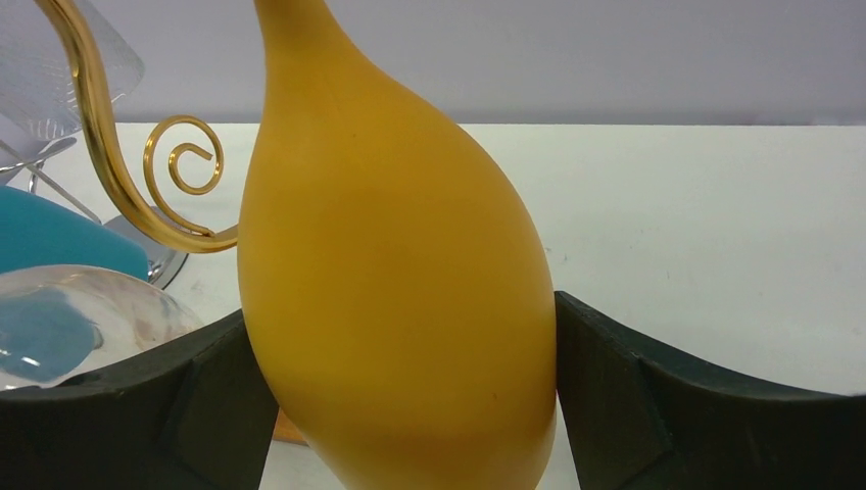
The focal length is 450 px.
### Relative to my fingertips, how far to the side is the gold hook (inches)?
Left 4 inches

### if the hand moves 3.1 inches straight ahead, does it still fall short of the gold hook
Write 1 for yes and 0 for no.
0

